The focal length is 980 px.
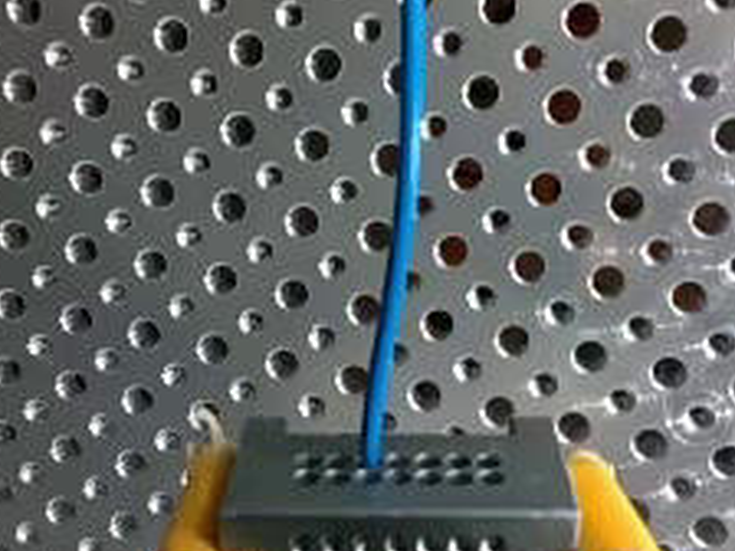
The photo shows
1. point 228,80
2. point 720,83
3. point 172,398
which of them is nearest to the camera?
point 720,83

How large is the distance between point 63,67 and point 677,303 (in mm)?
171

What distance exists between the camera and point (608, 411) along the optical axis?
255 mm

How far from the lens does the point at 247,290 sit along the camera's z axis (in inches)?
10.53

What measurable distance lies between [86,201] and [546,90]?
4.93 inches

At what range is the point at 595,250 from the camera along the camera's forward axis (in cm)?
24.8

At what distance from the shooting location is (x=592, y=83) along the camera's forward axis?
0.787 ft

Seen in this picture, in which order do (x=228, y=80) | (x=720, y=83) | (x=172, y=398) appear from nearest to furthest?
(x=720, y=83)
(x=228, y=80)
(x=172, y=398)

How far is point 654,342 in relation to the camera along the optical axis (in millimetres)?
249

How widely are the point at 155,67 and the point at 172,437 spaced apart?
10.4 centimetres

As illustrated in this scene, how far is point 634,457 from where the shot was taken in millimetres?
256

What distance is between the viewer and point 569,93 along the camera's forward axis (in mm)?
245

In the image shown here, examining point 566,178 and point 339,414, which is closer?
point 566,178

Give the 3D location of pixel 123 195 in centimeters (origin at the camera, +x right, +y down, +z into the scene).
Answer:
(-6.6, -2.1, 26.9)

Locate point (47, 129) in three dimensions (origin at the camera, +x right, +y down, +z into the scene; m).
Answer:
(-0.086, -0.039, 0.270)

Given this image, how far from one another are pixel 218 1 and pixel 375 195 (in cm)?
6.3

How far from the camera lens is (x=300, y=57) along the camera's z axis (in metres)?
0.252

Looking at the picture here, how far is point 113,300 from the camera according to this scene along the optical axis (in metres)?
0.277

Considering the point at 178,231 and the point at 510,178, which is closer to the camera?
the point at 510,178

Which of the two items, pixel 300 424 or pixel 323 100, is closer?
pixel 323 100

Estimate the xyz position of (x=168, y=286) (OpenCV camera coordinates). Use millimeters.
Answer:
(-54, 3, 272)

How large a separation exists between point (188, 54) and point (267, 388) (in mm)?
91

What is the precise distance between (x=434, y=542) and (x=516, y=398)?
152 mm
